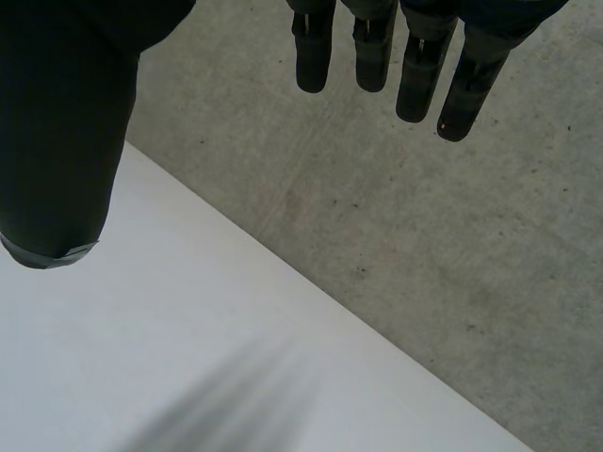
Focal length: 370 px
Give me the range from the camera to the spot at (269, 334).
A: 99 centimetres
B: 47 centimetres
B
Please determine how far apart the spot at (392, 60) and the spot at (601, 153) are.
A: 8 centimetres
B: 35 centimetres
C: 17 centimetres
B
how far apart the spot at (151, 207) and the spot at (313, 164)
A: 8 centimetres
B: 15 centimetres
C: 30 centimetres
C
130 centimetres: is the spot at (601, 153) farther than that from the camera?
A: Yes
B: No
B
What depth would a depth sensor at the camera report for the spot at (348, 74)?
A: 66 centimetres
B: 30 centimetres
A
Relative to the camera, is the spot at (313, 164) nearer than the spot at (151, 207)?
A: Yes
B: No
B
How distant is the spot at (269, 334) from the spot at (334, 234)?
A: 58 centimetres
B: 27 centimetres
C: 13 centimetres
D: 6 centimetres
B
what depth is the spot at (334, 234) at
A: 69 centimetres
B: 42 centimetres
A
